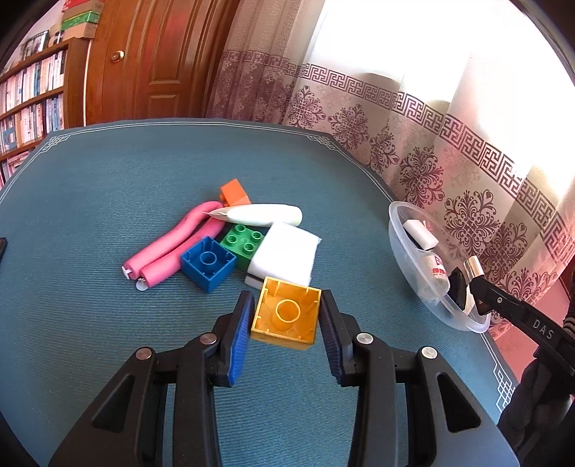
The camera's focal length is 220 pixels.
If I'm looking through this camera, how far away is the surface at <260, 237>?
7.5in
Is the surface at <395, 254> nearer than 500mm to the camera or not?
yes
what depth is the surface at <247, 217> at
7.3in
